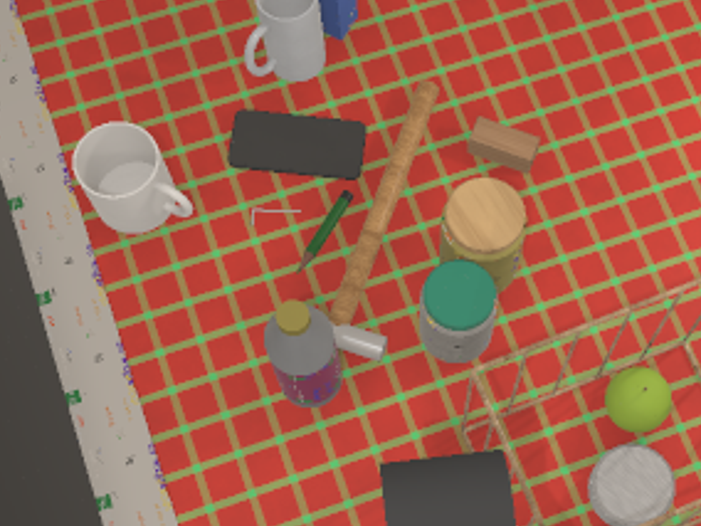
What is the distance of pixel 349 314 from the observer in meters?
1.184

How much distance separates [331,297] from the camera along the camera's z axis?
1216 mm

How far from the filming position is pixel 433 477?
26.29 inches

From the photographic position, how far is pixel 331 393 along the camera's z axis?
1.154 metres

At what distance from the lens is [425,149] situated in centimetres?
128.1

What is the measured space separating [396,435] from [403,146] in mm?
323

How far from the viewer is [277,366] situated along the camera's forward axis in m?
1.065

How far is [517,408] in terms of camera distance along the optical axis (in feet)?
3.771

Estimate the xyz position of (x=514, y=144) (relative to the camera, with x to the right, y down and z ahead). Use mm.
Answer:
(181, -130, 1240)

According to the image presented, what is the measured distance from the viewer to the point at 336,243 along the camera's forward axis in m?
1.241

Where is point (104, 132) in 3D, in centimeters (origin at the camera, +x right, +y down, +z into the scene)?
(-25.3, -13.3, 122.3)

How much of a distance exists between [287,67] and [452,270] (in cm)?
34.2

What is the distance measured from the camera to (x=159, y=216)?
4.086ft

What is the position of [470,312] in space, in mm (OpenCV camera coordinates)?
(116, 47, 1084)
